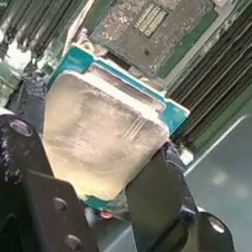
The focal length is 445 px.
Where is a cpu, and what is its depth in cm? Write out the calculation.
Location: (104, 132)
Opposite edges: (44, 96), (146, 162)
Span in pixels = sqrt((146 - 44)^2 + (162 - 96)^2) = 121 px
Actual span ≈ 4.2 cm
Distance = focal length * actual span / span in pixels = 445 * 4.2 / 121 = 15.4 cm
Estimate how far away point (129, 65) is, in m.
0.284
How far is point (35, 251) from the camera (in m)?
0.075
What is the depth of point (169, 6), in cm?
26.3
